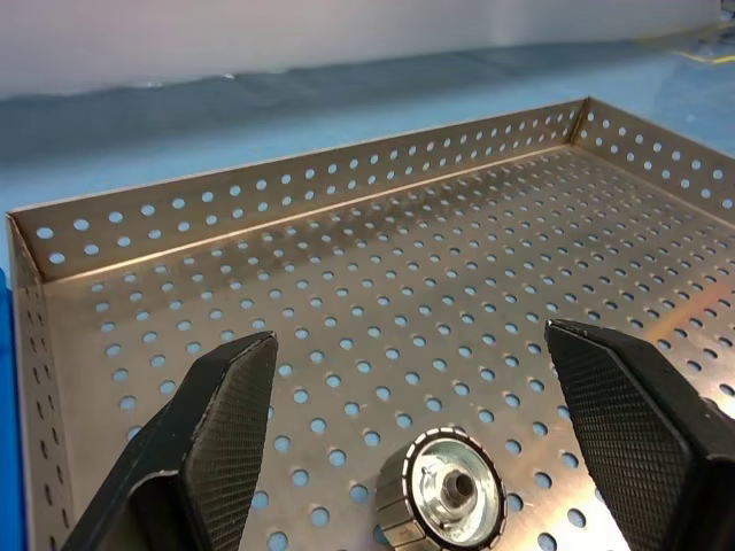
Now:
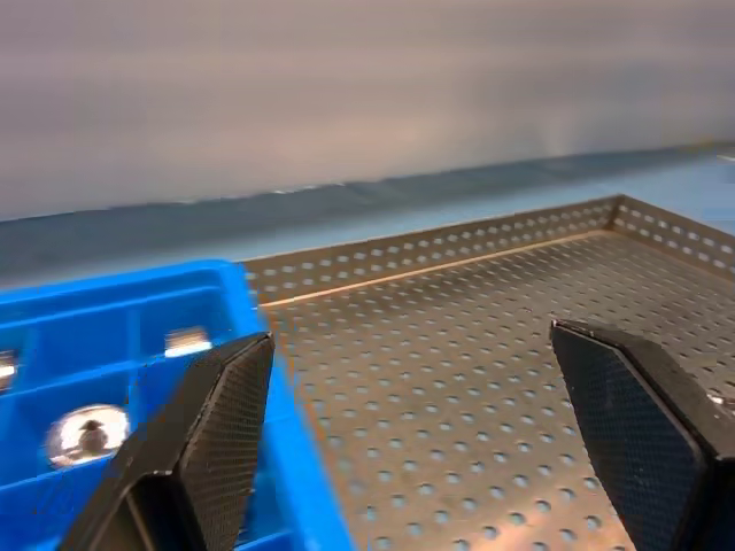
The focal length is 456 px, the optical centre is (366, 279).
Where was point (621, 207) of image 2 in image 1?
[589, 115]
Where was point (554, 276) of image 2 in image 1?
[508, 210]
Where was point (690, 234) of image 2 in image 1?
[673, 153]
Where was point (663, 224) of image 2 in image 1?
[639, 139]
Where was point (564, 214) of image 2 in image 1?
[520, 124]
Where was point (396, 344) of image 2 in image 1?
[285, 337]
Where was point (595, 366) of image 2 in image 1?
on the gripper
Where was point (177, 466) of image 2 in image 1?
on the gripper
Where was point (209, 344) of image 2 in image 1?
out of view
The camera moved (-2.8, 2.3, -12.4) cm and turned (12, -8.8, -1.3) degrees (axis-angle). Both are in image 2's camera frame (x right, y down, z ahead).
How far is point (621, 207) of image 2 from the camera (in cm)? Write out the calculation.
Match in image 1: (589, 115)
Lens distortion: small
Without the rotation = (589, 115) rotated by (-12, 8.8, 1.3) degrees = (672, 213)
Shift in x = 672 - 621 = 51 px
Pixels from centre = 672 - 366 = 306 px
Depth = (focal length * move right - pixels from centre * move ahead) / shift = (456 * (-2.8) - 306 * (-12.4)) / 51 = (-1276.8 - (-3794.4)) / 51 = 2517.6 / 51 = 49.4 cm
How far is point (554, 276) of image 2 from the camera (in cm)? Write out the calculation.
Match in image 1: (508, 210)
Lens distortion: small
Without the rotation = (508, 210) rotated by (-12, 8.8, 1.3) degrees = (588, 309)
Shift in x = 588 - 554 = 34 px
Pixels from centre = 588 - 366 = 222 px
Depth = (focal length * move right - pixels from centre * move ahead) / shift = (456 * (-2.8) - 222 * (-12.4)) / 34 = (-1276.8 - (-2752.8)) / 34 = 1476 / 34 = 43.4 cm
